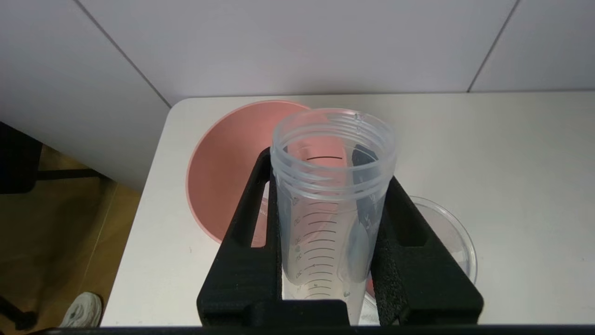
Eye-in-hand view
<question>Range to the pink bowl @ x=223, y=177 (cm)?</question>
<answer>The pink bowl @ x=223, y=177 sits about 32 centimeters away.</answer>
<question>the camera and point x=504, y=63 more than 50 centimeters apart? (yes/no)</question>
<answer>no</answer>
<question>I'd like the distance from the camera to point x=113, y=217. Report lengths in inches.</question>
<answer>48 inches from the camera.</answer>
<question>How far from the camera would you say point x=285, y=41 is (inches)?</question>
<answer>It's 12 inches away.</answer>
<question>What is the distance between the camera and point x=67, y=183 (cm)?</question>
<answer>That's 134 centimeters.</answer>
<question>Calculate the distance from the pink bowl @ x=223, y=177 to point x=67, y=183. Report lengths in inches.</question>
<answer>Roughly 55 inches in a straight line.</answer>
